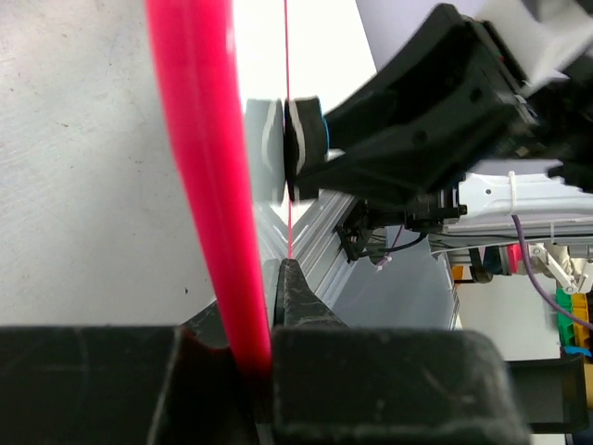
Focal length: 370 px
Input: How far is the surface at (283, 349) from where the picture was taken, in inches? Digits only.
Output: 1.5
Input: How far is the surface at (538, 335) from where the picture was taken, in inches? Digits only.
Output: 95.6
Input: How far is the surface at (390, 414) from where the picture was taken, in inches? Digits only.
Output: 1.2
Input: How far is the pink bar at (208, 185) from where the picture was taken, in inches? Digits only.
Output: 1.7
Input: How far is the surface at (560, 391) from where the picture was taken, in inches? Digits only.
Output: 50.6
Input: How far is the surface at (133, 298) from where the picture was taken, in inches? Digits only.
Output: 10.9
